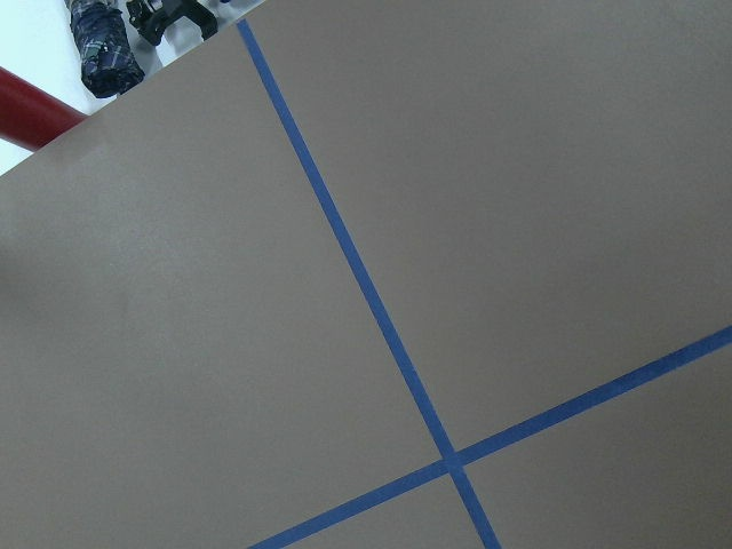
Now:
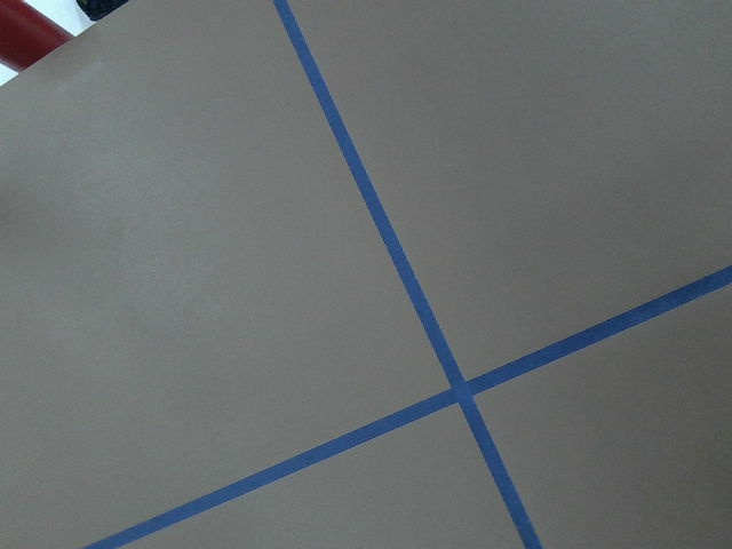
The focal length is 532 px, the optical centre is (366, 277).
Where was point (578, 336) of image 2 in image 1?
[561, 407]
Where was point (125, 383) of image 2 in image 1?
[130, 454]
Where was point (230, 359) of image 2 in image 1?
[230, 431]
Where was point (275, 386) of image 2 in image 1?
[273, 456]
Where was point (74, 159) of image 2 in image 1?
[81, 237]
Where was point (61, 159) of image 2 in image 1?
[68, 237]
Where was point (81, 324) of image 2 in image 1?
[88, 396]
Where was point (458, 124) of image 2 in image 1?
[441, 203]
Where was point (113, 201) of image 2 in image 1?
[118, 278]
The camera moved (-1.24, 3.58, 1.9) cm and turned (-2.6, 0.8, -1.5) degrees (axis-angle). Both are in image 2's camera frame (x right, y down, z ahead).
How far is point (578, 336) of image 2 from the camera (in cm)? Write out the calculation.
In image 1: (561, 407)
Lens distortion: small
With the camera's turn undone = (561, 407) rotated by (2.6, -0.8, 1.5) degrees = (548, 386)
Parallax in y = 386 − 336 = 50 px
Pixels from centre = 386 − 277 = 109 px
Depth = (focal length × move down − pixels from centre × move ahead) ÷ parallax = (532 × 3.58 − 109 × 1.9) ÷ 50 = (1904.56 − 207.1) ÷ 50 = 1697.46 ÷ 50 = 33.9 cm
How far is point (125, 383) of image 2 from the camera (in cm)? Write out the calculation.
In image 1: (130, 454)
Lens distortion: small
With the camera's turn undone = (130, 454) rotated by (2.6, -0.8, 1.5) degrees = (120, 422)
Parallax in y = 422 − 383 = 39 px
Pixels from centre = 422 − 277 = 145 px
Depth = (focal length × move down − pixels from centre × move ahead) ÷ parallax = (532 × 3.58 − 145 × 1.9) ÷ 39 = (1904.56 − 275.5) ÷ 39 = 1629.06 ÷ 39 = 41.8 cm
